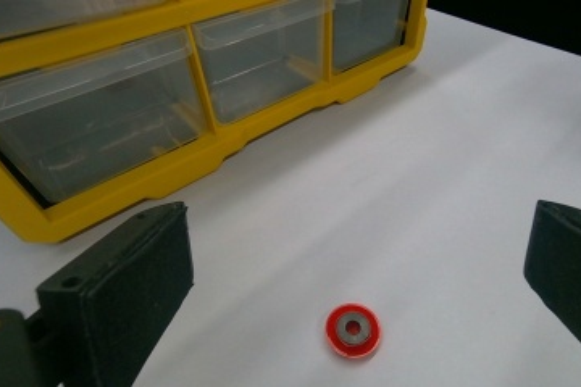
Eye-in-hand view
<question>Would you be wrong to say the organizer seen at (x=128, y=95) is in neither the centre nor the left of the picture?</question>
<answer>Yes.</answer>
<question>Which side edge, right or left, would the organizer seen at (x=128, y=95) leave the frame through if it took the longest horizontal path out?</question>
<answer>Right.</answer>
